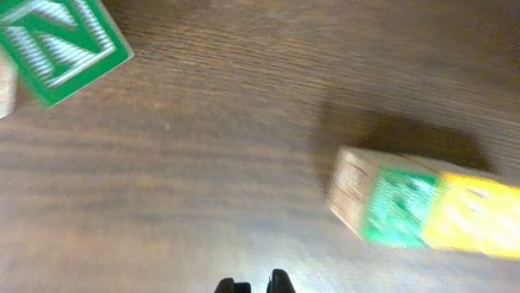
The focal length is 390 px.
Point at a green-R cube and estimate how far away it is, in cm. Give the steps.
Location: (49, 23)
Opposite edges: (14, 61), (101, 3)
Apparent size = sqrt((101 - 14)^2 + (61 - 3)^2) = 105 px
Real size ≈ 2.9 cm
Depth = focal length * real size / apparent size = 390 * 2.9 / 105 = 10.8 cm
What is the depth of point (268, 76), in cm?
15.4
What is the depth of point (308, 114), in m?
0.162
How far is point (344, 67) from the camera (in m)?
0.159
